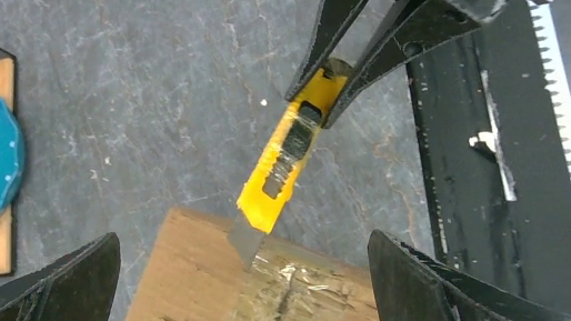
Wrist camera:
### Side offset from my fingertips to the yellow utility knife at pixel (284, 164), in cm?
2.1 centimeters right.

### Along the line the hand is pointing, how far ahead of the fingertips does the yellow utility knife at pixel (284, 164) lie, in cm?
7.4 centimeters.

